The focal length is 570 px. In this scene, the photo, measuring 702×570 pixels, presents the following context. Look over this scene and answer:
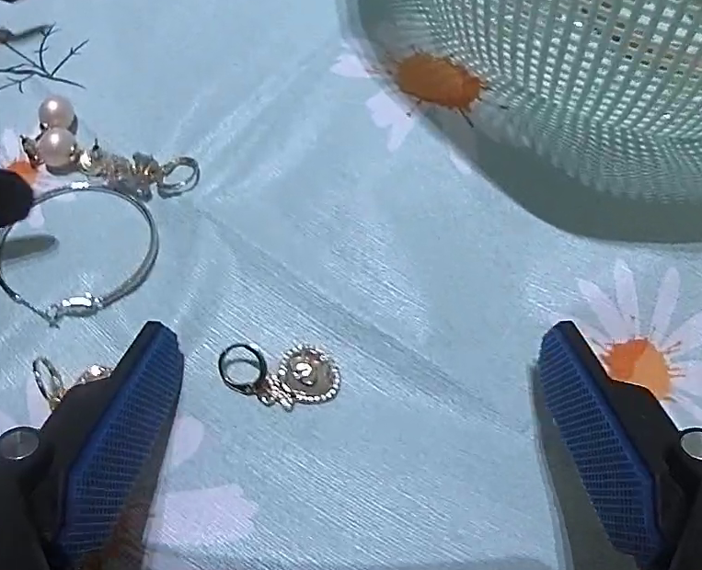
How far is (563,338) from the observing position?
10.8 centimetres

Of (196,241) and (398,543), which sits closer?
(398,543)

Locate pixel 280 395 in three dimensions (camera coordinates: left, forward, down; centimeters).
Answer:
(1.5, 11.6, 2.3)

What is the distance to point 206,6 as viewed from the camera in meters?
0.177

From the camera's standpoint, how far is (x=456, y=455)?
112mm

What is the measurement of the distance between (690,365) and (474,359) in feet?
0.188

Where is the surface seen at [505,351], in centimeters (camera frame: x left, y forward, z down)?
(-3.5, 12.5, 1.6)

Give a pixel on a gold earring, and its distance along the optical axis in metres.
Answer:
(284, 377), 0.118 metres

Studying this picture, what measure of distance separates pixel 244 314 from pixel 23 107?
105mm

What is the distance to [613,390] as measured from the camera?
0.092 meters

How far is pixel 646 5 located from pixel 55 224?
0.494 feet

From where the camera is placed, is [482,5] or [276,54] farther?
[276,54]

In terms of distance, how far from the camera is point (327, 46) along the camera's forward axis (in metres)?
0.168

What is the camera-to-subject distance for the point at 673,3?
91 millimetres

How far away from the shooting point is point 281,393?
0.117m

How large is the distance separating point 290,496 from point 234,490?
11 mm

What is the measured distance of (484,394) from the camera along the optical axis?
119mm

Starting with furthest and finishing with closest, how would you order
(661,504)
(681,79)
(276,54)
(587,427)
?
(276,54), (681,79), (587,427), (661,504)
